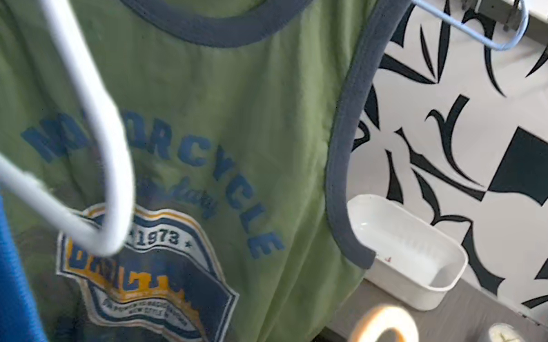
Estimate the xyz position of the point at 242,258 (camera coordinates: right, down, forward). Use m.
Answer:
(-0.021, 0.066, 0.386)

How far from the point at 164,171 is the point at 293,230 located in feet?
0.344

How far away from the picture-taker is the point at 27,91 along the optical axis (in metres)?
0.413

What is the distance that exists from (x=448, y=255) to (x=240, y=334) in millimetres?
555

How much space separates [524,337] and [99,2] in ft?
2.488

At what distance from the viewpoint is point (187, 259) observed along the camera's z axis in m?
0.433

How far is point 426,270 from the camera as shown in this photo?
0.840 meters

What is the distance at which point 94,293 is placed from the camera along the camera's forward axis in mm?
462

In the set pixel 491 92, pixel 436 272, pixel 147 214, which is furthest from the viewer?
pixel 436 272

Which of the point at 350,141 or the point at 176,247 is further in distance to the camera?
the point at 176,247

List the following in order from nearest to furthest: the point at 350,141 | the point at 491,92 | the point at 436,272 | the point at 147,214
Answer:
the point at 350,141
the point at 147,214
the point at 491,92
the point at 436,272

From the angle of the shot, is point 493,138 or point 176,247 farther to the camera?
point 493,138

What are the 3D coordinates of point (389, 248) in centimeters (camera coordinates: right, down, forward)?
(22.1, 13.9, 87.4)

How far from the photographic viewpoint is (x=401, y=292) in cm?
75.2

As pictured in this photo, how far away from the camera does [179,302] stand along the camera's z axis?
45.0 cm

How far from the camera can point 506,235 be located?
2.685 feet

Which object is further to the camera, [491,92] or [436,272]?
[436,272]

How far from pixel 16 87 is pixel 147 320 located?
199 millimetres

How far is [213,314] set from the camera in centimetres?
41.4

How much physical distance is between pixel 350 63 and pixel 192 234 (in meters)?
0.192

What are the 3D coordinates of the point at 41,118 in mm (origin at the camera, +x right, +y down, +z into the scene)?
(-158, -31, 421)

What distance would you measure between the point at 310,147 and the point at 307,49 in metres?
0.062

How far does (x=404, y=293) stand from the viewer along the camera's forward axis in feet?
2.464
